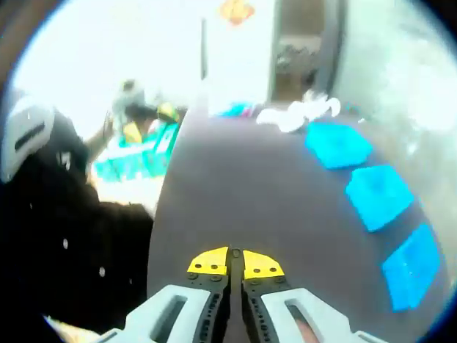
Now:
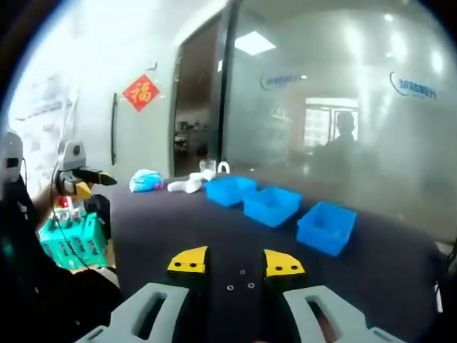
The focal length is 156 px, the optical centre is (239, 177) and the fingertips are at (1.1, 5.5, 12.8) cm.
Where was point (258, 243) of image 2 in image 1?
[345, 242]
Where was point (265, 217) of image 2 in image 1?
[364, 207]
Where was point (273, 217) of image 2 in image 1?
[373, 212]
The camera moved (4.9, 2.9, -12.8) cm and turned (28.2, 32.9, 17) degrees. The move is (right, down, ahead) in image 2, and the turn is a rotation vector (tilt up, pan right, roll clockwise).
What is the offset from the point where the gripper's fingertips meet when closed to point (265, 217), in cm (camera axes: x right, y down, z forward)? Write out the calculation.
Same point in image 1: (364, 207)
Lens distortion: too large to triangulate
Estimated depth ~ 38.8 cm
Right of the camera ~ 6.6 cm
Down from the camera ~ 10.2 cm
Offset = (right, down, depth) - fingertips = (6.6, 10.2, 38.8) - (1.1, 5.5, 12.8) = (5.5, 4.7, 26.0) cm
Would the fingertips close on that exact spot? no
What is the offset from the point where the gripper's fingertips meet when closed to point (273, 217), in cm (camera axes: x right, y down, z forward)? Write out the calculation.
Same point in image 1: (373, 212)
Lens distortion: too large to triangulate
Estimated depth ~ 36.9 cm
Right of the camera ~ 8.5 cm
Down from the camera ~ 9.8 cm
Offset = (right, down, depth) - fingertips = (8.5, 9.8, 36.9) - (1.1, 5.5, 12.8) = (7.4, 4.3, 24.1) cm
Would the fingertips close on that exact spot? no
